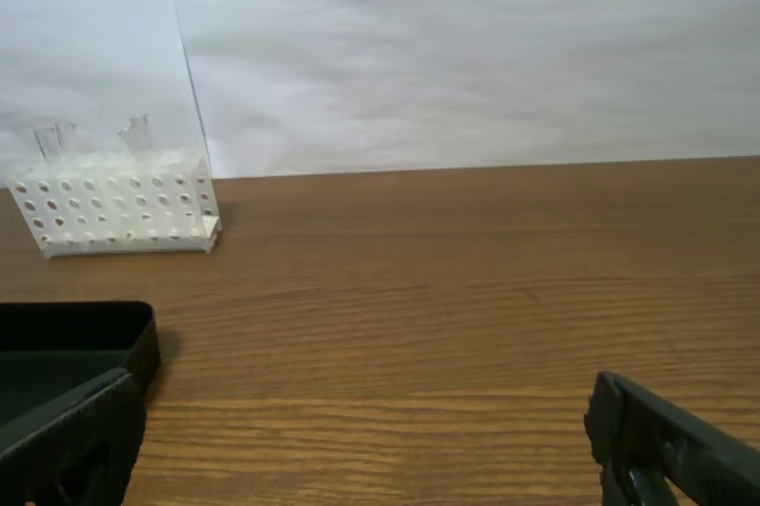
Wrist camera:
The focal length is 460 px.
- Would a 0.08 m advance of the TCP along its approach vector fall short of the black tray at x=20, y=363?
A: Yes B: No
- A
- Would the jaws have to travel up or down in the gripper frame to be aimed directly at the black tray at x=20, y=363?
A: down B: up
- A
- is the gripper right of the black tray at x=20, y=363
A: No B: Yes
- B
